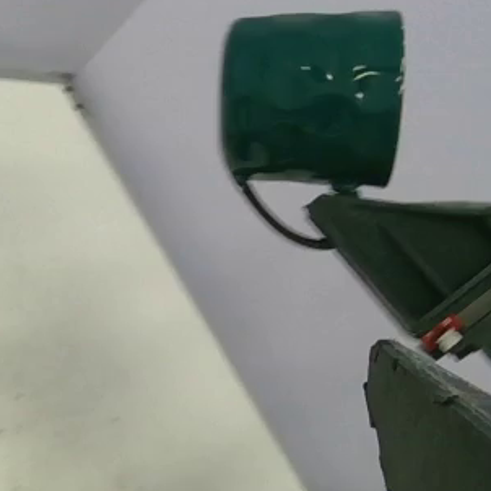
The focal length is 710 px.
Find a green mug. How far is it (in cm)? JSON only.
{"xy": [312, 62], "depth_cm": 31.8}
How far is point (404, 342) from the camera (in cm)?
79.3
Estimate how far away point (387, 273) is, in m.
0.337
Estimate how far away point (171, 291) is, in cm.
85.1
